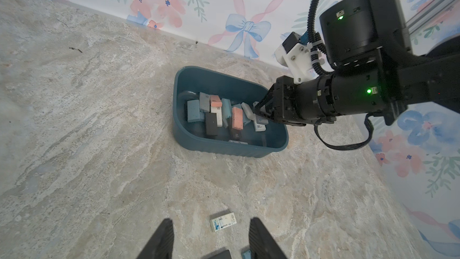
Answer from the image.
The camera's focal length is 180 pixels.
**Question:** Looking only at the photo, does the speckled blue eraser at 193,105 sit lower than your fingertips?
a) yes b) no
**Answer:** b

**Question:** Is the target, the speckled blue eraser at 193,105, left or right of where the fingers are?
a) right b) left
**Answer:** b

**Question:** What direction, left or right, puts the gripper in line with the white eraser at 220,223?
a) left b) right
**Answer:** b

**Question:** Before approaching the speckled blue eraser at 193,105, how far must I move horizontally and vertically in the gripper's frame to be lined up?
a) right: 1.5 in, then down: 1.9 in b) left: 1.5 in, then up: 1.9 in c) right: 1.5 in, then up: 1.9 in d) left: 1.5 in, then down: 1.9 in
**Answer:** d

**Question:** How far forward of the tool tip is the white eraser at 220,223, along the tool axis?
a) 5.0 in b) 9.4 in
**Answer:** a

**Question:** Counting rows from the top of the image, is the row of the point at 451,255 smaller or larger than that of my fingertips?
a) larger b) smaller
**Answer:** a

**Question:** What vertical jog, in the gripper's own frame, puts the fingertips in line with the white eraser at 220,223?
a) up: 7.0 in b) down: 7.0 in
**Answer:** b

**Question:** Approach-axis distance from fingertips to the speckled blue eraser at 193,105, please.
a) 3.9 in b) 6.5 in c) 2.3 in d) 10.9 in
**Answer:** d

